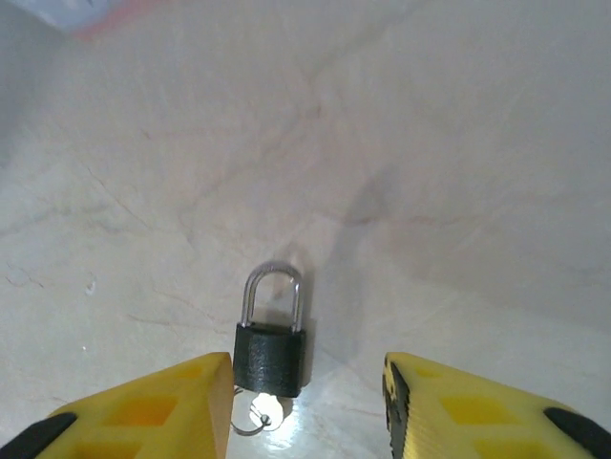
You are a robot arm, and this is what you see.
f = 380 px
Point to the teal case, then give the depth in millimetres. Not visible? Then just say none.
none
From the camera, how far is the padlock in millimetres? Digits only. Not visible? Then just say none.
163
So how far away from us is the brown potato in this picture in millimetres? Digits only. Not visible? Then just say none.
none
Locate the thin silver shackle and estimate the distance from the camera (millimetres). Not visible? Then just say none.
(272, 292), 176 mm
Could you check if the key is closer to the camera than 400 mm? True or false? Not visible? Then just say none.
true
